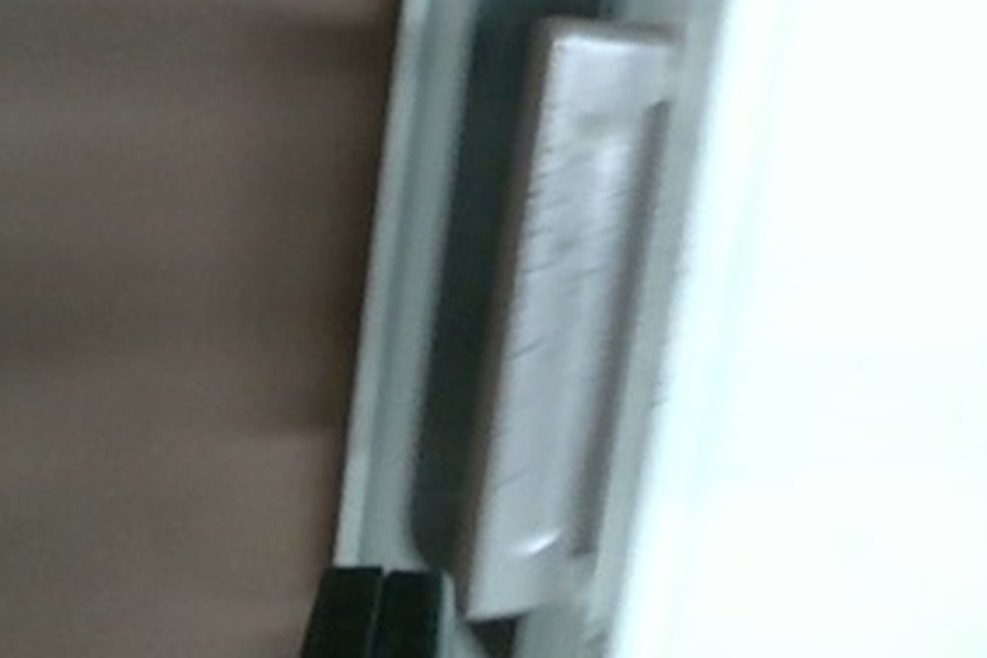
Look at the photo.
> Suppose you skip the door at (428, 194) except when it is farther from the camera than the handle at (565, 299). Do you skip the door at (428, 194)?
no
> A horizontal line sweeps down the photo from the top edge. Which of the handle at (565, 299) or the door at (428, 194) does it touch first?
the door
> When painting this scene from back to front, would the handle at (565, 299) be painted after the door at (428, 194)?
yes
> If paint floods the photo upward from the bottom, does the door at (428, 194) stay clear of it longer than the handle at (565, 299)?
yes
